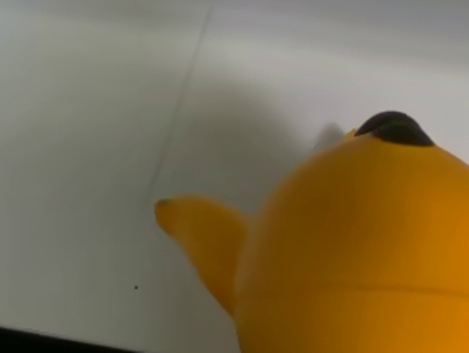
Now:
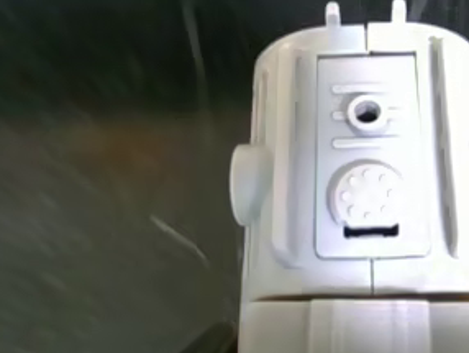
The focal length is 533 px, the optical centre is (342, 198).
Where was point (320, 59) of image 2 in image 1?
out of view
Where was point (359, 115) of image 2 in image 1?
out of view
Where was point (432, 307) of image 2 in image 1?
moved
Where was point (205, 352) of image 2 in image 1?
on the gripper
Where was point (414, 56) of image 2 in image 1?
out of view
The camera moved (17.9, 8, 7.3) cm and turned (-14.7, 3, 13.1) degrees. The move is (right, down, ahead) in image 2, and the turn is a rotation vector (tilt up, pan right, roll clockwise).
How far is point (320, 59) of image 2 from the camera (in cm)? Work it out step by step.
In image 1: out of view, so can't triangulate
Depth by eye ≈ 9.2 cm
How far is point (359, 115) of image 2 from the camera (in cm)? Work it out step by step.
In image 1: out of view, so can't triangulate
Depth by eye ≈ 9.0 cm
